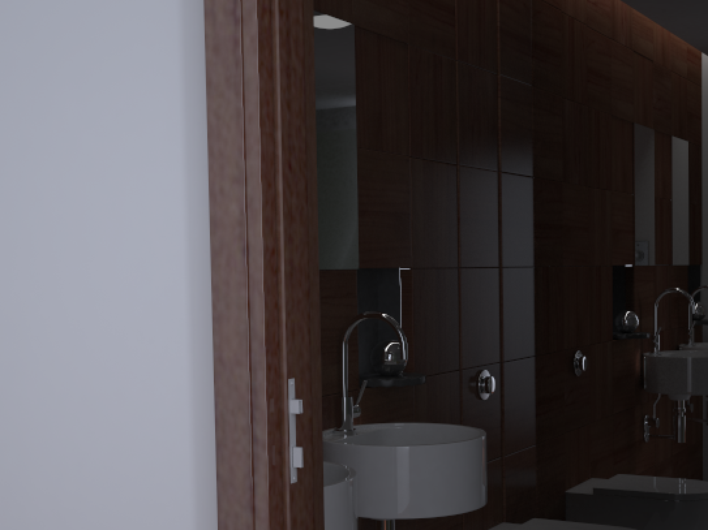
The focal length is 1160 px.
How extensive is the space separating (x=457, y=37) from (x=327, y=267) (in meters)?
1.06

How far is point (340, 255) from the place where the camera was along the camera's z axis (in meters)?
2.97

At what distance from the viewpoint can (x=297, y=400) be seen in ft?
4.88

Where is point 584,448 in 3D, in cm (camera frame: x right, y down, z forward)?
(81, 64, 403)

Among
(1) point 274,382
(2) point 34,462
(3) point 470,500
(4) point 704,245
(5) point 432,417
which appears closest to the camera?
(1) point 274,382

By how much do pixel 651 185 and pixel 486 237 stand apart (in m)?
0.61

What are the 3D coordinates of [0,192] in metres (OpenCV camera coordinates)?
(-0.54, -0.11, 1.77)

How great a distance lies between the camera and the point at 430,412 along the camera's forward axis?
3.41m

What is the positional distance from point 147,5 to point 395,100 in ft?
5.54

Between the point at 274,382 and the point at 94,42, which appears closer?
the point at 274,382

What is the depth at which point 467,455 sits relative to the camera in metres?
2.65

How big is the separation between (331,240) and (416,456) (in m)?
0.63

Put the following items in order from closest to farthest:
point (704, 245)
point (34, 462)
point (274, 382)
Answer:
point (274, 382) < point (34, 462) < point (704, 245)

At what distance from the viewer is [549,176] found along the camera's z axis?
4091mm

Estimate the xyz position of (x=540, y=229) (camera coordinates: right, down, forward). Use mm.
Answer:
(659, -123, 4110)

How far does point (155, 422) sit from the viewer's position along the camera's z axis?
162 cm

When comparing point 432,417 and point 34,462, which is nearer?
point 34,462

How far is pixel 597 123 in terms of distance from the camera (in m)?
4.01

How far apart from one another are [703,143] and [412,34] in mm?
1119

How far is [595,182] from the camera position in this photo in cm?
401

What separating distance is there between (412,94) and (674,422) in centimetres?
146

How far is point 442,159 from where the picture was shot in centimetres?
351

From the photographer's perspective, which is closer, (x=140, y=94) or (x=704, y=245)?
(x=140, y=94)
